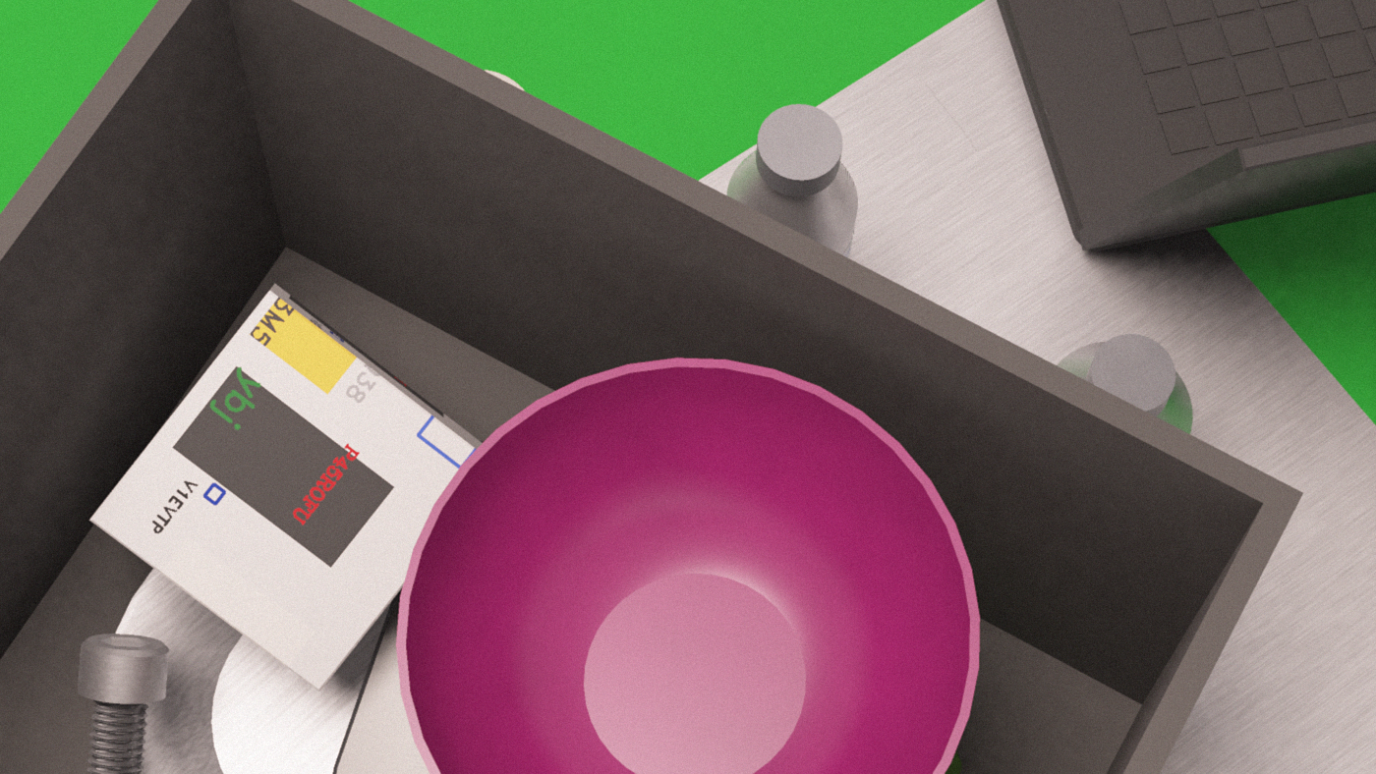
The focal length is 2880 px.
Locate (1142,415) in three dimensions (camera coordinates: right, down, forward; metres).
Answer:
(0.142, 0.009, 0.897)

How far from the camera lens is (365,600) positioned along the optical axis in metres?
1.021

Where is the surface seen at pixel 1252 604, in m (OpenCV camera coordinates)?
(0.217, 0.084, 1.107)

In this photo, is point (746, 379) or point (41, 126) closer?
point (746, 379)

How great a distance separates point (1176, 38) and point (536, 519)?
391mm

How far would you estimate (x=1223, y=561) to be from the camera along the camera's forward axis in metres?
0.939

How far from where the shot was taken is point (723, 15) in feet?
3.943

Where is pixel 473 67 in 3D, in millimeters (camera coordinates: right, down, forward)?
(-70, -104, 939)

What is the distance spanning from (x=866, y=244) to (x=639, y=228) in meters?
0.224

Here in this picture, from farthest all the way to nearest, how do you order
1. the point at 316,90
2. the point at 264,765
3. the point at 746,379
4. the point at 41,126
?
1. the point at 41,126
2. the point at 264,765
3. the point at 316,90
4. the point at 746,379

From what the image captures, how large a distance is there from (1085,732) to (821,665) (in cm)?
16.6

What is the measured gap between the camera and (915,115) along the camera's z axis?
3.889ft

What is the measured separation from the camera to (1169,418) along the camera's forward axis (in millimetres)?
1033

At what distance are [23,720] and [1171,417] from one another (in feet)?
1.436

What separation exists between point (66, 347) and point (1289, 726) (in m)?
0.473

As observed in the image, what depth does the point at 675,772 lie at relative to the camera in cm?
95.0

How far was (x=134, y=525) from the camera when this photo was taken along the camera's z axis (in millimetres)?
1011

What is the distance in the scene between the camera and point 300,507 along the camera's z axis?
1015 millimetres

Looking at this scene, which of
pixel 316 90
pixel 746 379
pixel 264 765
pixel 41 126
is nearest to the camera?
pixel 746 379

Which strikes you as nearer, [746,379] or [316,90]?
[746,379]

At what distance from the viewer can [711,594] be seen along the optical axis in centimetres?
97.0

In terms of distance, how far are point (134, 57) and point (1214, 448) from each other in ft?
1.209

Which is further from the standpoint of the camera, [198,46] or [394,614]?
[394,614]
